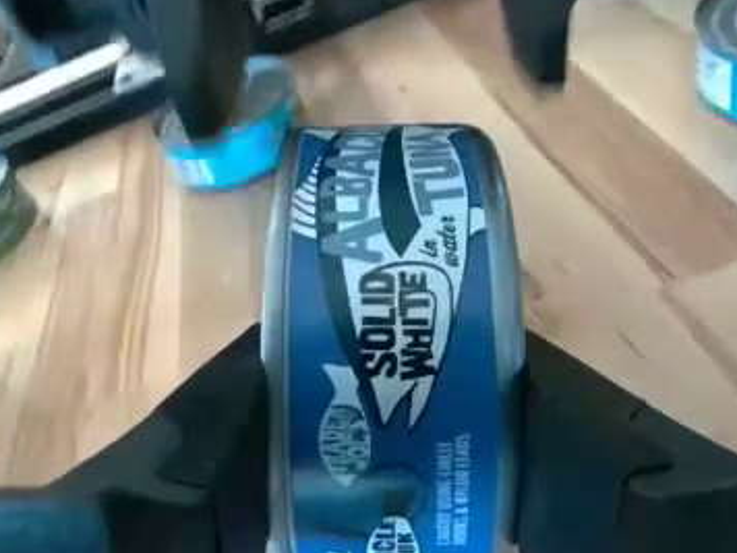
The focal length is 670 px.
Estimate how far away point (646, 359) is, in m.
0.207
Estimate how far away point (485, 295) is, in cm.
8.8
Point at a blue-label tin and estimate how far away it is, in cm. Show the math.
Position in the image: (220, 162)
Endpoints: (170, 169), (294, 95)
Apparent size = sqrt((294 - 170)^2 + (169 - 95)^2) = 144 px
Actual size ≈ 7.9 cm
Distance = focal length * actual size / apparent size = 670 * 7.9 / 144 = 36.8 cm
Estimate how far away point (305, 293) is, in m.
0.089
